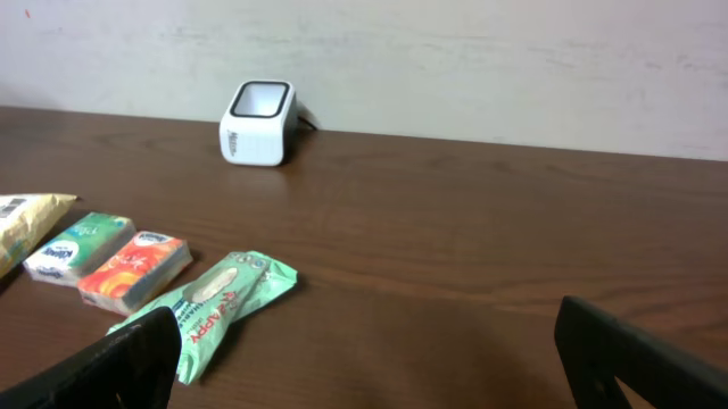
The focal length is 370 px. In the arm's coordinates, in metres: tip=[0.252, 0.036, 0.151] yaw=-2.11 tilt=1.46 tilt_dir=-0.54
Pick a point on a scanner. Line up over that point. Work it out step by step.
Scanner: at (257, 123)
Spot straight below the gripper: below the image
Gap right in the image ~ -0.137 m
Gap up in the image ~ 0.398 m
Image right, in the arm's axes = (cos(yaw), sin(yaw)) = (cos(-2.11), sin(-2.11)) = (-0.513, -0.858)
Image up, in the arm's axes = (-sin(yaw), cos(yaw)) = (0.858, -0.513)
Move = gap right * image right + gap up * image up = -0.137 * (-0.513, -0.858) + 0.398 * (0.858, -0.513) = (0.412, -0.087) m
New position = tip + move = (0.252, 0.036) + (0.412, -0.087) = (0.664, -0.051) m
Length of the move = sqrt(0.412**2 + (-0.087)**2) = 0.421 m
Lined up to begin with (within 0.02 m)? 0.421 >= 0.02, so no
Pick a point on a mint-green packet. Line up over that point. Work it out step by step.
Mint-green packet: at (211, 307)
Spot straight below the gripper: below the image
Gap right in the image ~ -0.108 m
Gap up in the image ~ 0.122 m
Image right, in the arm's axes = (cos(yaw), sin(yaw)) = (cos(-2.11), sin(-2.11)) = (-0.513, -0.858)
Image up, in the arm's axes = (-sin(yaw), cos(yaw)) = (0.858, -0.513)
Move = gap right * image right + gap up * image up = -0.108 * (-0.513, -0.858) + 0.122 * (0.858, -0.513) = (0.160, 0.030) m
New position = tip + move = (0.252, 0.036) + (0.160, 0.030) = (0.412, 0.066) m
Length of the move = sqrt(0.160**2 + 0.030**2) = 0.163 m
Lined up to begin with (within 0.02 m)? 0.163 >= 0.02, so no
